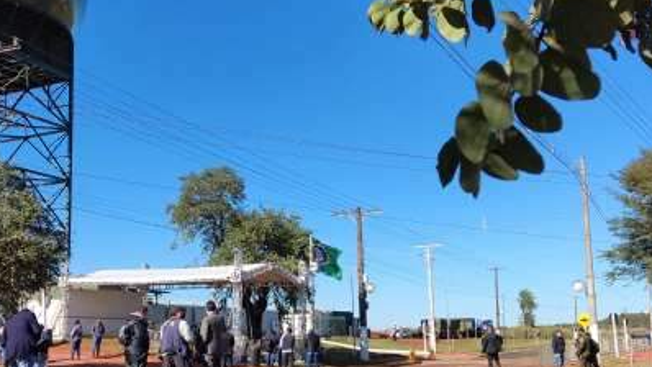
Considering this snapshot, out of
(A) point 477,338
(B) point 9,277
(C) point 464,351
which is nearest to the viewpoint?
(B) point 9,277

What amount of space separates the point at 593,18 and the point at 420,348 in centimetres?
6411

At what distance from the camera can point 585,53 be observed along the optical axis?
1927 mm

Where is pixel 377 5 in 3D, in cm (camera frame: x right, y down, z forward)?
(16, -58, 290)

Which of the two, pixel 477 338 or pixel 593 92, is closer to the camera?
pixel 593 92

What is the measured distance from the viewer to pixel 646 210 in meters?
46.3

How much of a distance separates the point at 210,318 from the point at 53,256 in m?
12.4

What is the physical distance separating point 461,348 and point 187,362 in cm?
5328

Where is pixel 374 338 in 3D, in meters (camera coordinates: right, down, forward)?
(4.38, 14.09, 79.42)

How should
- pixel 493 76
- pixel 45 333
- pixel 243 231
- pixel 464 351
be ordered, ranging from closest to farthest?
pixel 493 76 → pixel 45 333 → pixel 243 231 → pixel 464 351

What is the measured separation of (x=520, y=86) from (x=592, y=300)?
33619mm

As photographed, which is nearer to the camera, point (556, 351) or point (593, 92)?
point (593, 92)

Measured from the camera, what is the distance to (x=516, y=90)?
6.07 ft

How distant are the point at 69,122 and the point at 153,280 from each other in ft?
27.2

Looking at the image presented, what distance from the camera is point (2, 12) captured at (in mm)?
36573

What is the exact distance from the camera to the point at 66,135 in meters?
39.1

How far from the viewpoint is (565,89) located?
6.33ft

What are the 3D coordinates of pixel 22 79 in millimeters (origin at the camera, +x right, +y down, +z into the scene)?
(-13750, -4728, 38830)

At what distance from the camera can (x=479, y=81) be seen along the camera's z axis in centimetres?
183

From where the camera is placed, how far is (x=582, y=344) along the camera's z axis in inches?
1064

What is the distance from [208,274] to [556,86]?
1476 inches

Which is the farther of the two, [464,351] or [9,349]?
[464,351]

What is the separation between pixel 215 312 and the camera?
15209 millimetres
